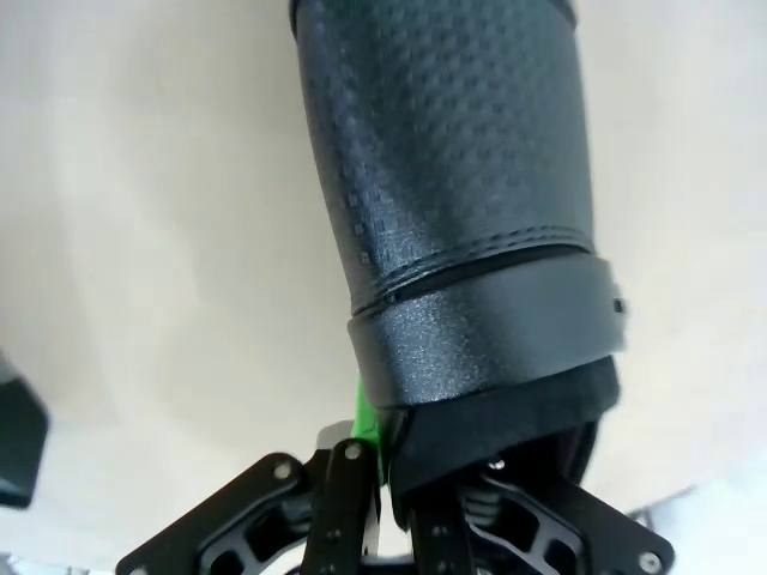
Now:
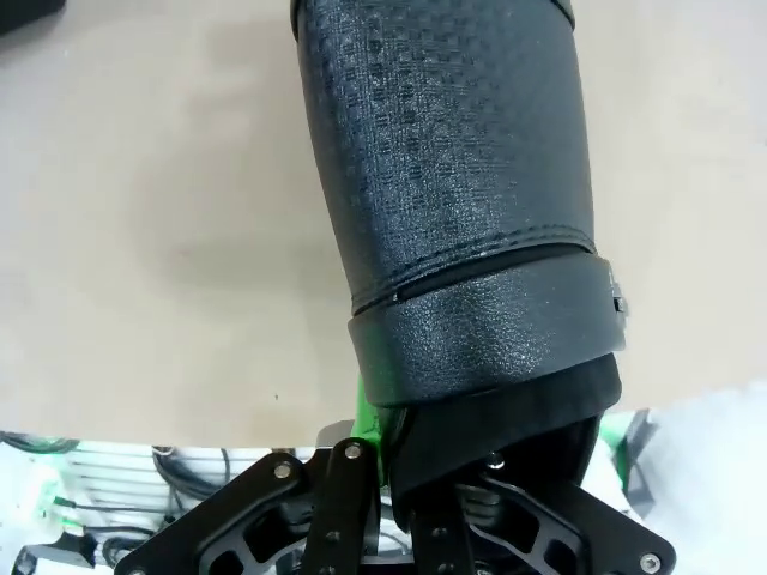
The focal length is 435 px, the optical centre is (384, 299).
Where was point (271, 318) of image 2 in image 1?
hidden
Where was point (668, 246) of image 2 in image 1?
[603, 454]
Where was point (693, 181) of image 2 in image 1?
[629, 410]
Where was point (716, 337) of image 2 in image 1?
[678, 469]
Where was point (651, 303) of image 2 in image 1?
[593, 483]
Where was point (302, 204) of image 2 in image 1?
hidden
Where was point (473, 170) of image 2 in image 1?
moved
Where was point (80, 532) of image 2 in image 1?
out of view
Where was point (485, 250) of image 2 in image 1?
moved
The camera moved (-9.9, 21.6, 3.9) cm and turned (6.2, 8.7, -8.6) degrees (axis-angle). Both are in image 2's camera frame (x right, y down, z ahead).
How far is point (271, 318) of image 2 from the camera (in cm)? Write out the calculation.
Match in image 1: hidden, so can't triangulate
Estimated depth ≈ 24.9 cm
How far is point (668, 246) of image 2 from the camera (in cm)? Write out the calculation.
Match in image 1: (603, 454)
Lens distortion: too large to triangulate
Estimated depth ≈ 26.6 cm
